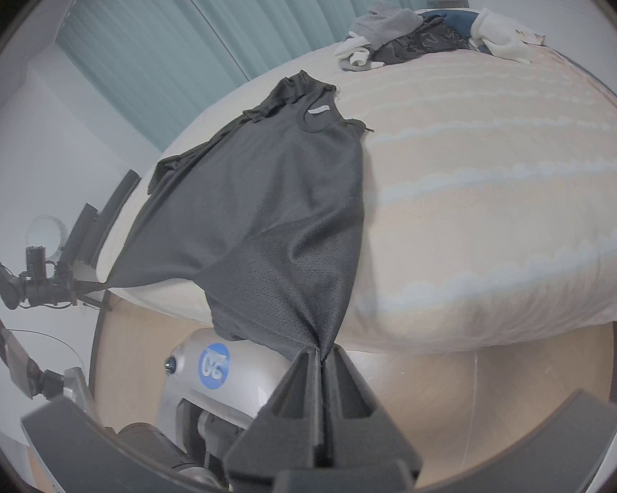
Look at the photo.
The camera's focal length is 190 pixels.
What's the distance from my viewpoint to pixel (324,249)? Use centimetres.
11.0 centimetres
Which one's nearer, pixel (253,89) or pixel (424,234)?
pixel (424,234)
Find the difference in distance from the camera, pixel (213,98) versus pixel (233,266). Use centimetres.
128.6 centimetres
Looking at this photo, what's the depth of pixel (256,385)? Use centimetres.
26.7 centimetres
